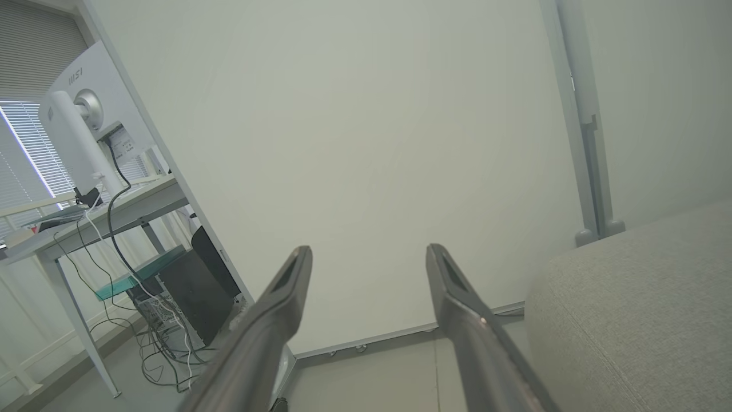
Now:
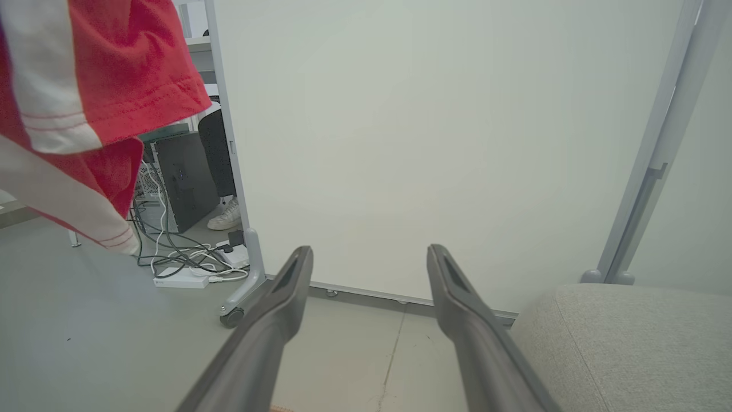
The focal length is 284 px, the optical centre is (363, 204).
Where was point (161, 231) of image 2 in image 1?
[188, 351]
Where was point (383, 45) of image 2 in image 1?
[315, 120]
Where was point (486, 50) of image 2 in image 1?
[399, 90]
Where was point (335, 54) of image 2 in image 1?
[279, 143]
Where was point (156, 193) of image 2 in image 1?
[174, 318]
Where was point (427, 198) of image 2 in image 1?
[408, 227]
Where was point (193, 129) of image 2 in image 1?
[188, 247]
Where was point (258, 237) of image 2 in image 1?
hidden
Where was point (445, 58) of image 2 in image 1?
[369, 109]
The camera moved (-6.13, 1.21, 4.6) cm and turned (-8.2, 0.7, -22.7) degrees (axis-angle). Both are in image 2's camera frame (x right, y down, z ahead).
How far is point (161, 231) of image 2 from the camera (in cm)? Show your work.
Match in image 1: (188, 351)
Lens distortion: small
Corrected for the turn = (188, 351) rotated by (8.2, -0.7, 22.7) degrees = (157, 230)
Parallax in x = 157 - 161 = -4 px, too small to triangulate
Estimated depth ~ 124.9 cm
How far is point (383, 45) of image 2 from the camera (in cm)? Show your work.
Match in image 1: (315, 120)
Lens distortion: small
Corrected for the turn = (315, 120) rotated by (8.2, -0.7, 22.7) degrees = (355, 61)
Parallax in x = 355 - 383 = -28 px
Pixels from centre = 355 - 363 = -8 px
Depth = (focal length * move right - pixels from centre * move ahead) / parallax = (284 * (-6.13) - (-8) * 4.6) / (-28) = (-1740.92 - (-36.8)) / (-28) = -1704.12 / (-28) = 60.9 cm
